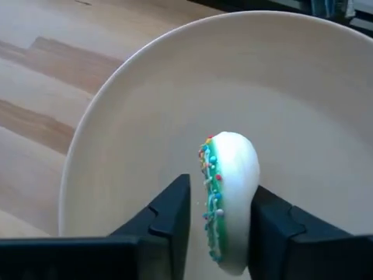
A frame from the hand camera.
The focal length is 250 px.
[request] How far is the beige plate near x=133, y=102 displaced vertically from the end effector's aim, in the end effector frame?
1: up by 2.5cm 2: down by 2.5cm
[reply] 1
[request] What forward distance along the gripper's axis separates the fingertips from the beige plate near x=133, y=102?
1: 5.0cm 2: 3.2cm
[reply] 1
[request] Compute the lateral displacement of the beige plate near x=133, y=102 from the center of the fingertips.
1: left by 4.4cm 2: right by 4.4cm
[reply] 1
